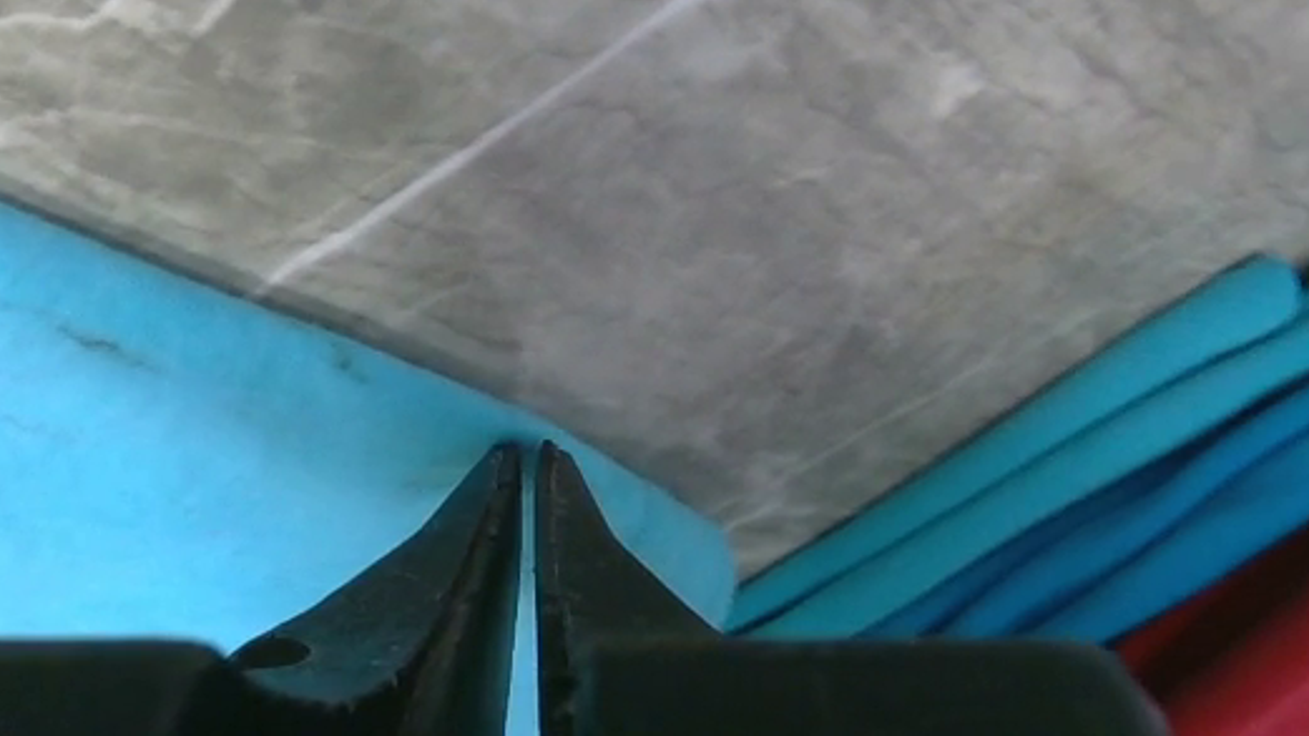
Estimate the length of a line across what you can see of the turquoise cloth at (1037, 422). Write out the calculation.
True span ≈ 12.0 cm
Opposite edges: (738, 594), (1292, 277)
Span in the image = sqrt((1292 - 738)^2 + (594 - 277)^2) = 638 px
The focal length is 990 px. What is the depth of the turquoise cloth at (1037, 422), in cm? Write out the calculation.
Distance from the camera = focal length * true span / span in the image = 990 * 12.0 / 638 = 18.6 cm
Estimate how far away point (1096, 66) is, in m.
0.149
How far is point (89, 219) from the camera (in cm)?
11.5
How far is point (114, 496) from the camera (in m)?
0.136
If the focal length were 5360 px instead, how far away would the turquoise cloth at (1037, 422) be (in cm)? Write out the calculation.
Distance from the camera = focal length * true span / span in the image = 5360 * 12.0 / 638 = 100.8 cm
